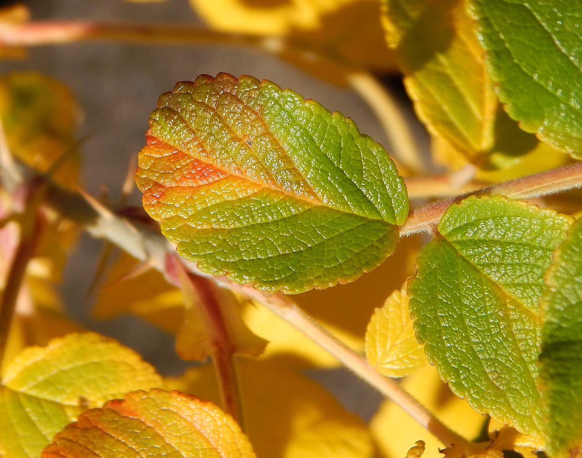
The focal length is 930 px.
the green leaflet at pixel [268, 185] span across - 2.2 cm
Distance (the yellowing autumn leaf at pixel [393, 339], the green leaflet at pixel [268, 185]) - 2.7 cm
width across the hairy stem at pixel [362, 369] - 0.2 cm
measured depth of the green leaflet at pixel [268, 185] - 10.5 cm
